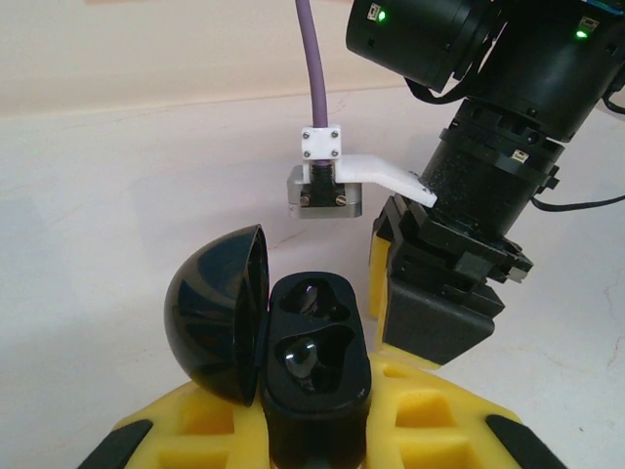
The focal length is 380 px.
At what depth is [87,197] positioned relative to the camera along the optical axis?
0.348 meters

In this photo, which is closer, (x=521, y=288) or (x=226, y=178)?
(x=521, y=288)

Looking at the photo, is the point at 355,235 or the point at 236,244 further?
the point at 355,235

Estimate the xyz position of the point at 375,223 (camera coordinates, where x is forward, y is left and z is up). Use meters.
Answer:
(0.280, -0.045, 0.007)

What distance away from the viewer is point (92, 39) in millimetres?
439

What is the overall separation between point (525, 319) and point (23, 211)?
1.397 ft

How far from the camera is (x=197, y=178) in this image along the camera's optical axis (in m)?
0.388

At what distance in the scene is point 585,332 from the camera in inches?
11.74

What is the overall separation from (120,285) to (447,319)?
227mm

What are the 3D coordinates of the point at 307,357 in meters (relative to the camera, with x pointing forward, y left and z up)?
(0.080, 0.001, -0.026)

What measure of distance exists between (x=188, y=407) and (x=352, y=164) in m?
0.152

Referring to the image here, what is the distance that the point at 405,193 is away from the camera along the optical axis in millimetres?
201

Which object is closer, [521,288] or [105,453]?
[105,453]

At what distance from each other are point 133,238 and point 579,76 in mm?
316

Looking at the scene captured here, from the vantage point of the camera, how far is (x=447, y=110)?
1.928 ft

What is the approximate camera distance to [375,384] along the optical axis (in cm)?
7.4

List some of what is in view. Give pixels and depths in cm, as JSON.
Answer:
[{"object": "open black charging case", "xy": [317, 376], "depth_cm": 7.6}]

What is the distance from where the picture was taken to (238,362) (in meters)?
0.064
